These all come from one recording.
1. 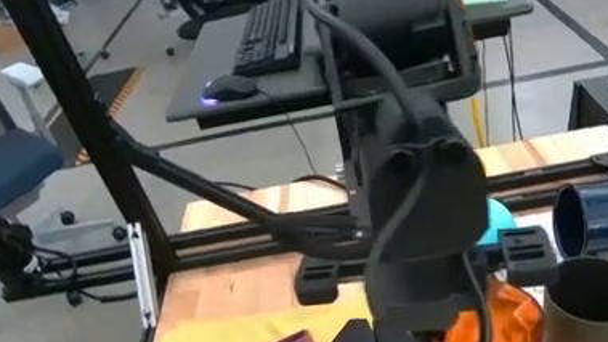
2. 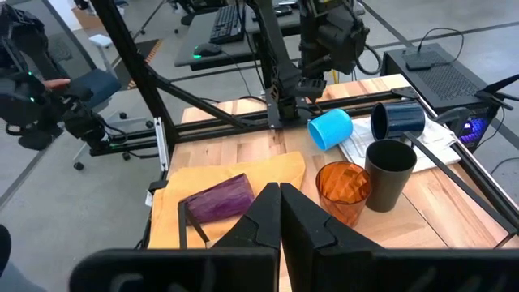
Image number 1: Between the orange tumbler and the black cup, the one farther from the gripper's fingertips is the black cup.
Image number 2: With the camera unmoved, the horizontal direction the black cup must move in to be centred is left.
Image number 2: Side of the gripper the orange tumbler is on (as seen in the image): right
